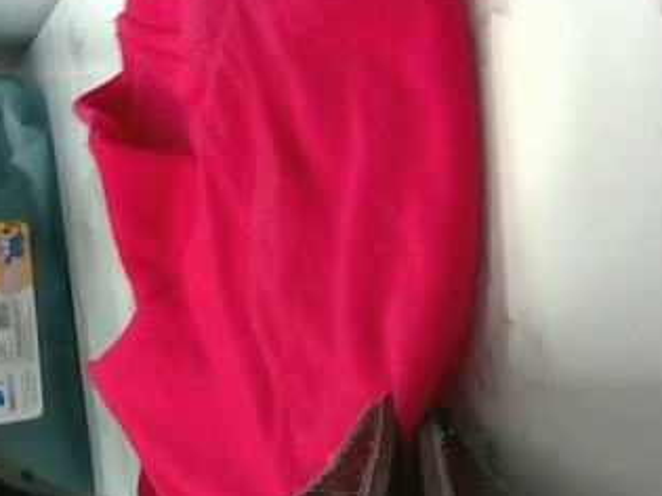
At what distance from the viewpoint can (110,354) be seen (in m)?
0.29

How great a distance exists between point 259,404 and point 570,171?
11.9cm

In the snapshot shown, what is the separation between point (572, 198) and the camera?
11.3cm

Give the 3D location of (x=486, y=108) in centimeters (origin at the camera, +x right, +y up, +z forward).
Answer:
(2.5, 2.2, 13.0)

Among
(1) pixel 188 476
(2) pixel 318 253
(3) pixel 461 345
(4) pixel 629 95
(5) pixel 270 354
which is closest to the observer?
(4) pixel 629 95

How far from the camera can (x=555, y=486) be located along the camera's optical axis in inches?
4.79

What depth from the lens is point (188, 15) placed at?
238mm

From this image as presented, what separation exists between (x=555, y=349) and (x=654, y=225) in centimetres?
2.7

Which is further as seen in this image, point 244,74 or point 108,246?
point 108,246

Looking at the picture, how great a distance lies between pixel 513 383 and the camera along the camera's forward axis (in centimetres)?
12.9

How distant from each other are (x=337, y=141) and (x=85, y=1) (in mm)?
289

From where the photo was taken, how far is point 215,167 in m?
0.21

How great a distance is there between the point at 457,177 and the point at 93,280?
0.38 metres

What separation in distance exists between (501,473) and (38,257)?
0.46 m

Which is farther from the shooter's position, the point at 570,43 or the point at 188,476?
the point at 188,476

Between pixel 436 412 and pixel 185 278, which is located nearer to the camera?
pixel 436 412

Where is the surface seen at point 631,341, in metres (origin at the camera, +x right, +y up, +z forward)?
(0.040, -0.012, 0.105)

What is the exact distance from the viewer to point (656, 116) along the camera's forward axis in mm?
98

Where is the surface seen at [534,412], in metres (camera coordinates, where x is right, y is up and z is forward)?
(0.032, -0.026, 0.125)

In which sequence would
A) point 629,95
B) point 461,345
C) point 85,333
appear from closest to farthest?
point 629,95
point 461,345
point 85,333

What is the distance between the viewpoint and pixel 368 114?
148 mm

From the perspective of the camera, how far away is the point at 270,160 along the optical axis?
17.6 cm

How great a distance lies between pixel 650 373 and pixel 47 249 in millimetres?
498
